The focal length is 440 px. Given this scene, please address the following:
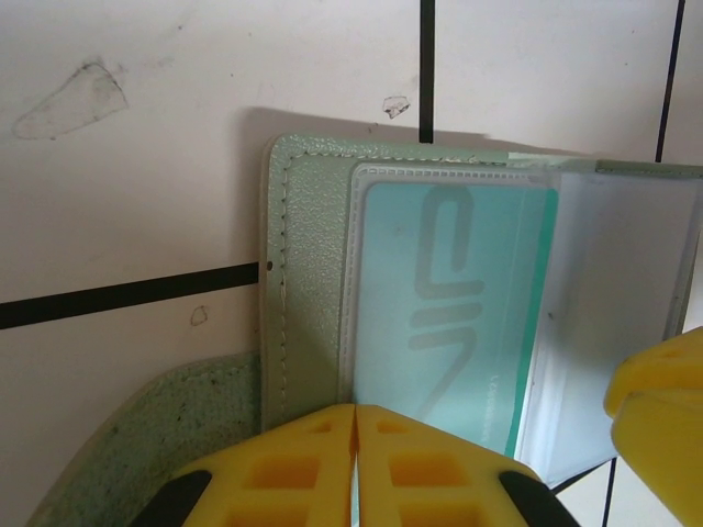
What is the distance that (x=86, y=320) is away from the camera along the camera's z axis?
69 millimetres

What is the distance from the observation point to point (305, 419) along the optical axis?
82 mm

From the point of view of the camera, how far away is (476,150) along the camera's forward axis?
0.310ft

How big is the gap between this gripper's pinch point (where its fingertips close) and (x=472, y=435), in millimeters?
38

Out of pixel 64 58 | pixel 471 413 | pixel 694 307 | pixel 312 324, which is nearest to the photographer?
pixel 64 58

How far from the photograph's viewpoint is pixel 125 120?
0.066m

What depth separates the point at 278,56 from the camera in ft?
0.246

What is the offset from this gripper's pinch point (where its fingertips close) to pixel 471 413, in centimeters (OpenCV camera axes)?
(3.0, 0.4, 1.7)

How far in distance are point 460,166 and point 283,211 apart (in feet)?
0.134

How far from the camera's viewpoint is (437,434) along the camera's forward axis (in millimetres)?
76

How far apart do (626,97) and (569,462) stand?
0.395 feet

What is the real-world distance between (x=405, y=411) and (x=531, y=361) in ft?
0.143

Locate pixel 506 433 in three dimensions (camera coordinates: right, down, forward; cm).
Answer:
(4.4, 4.7, 12.2)

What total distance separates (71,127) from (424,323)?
0.243 feet

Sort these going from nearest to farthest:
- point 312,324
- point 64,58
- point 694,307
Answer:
point 64,58
point 312,324
point 694,307

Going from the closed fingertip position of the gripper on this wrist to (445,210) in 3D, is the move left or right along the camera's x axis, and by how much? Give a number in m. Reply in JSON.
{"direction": "right", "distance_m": 0.019}

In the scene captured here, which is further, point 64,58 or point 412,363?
point 412,363

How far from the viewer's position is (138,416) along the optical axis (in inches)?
2.96

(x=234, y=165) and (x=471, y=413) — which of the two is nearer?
(x=234, y=165)

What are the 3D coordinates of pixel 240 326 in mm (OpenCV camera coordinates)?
(-21, 11, 82)

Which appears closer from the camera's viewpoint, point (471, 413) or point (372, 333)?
point (372, 333)

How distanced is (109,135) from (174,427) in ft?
0.168

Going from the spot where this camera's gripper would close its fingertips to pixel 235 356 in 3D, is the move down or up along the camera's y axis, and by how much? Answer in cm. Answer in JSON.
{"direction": "up", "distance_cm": 1.7}

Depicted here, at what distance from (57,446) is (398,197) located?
7.4 cm

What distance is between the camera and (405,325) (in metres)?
0.094

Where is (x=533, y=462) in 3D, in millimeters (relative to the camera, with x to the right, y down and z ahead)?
(58, 62, 135)

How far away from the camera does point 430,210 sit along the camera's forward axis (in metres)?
0.092
